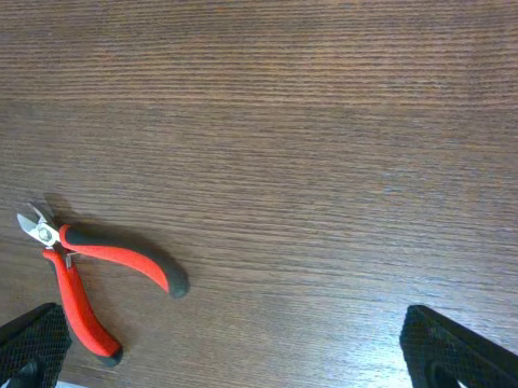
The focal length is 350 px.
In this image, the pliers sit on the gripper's left.
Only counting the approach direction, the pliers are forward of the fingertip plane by 0.101 meters.
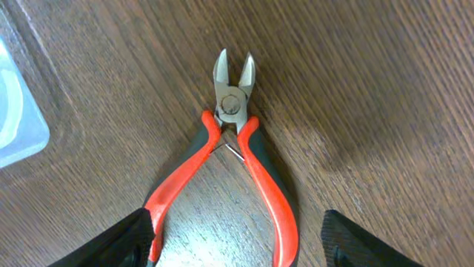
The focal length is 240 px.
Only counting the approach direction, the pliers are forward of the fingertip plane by 0.026 meters.
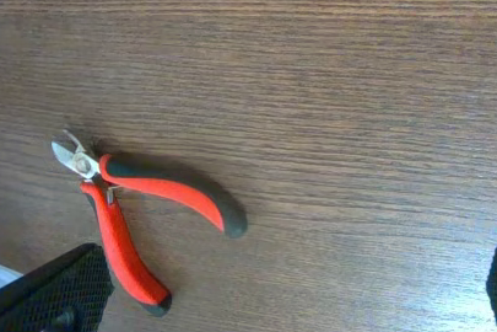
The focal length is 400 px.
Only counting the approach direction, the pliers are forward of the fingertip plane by 0.101 meters.
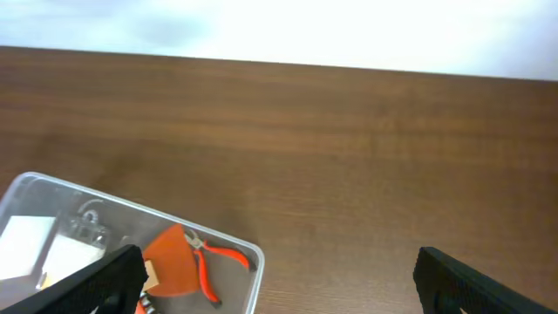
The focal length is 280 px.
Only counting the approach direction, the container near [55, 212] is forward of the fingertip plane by 0.250 meters.
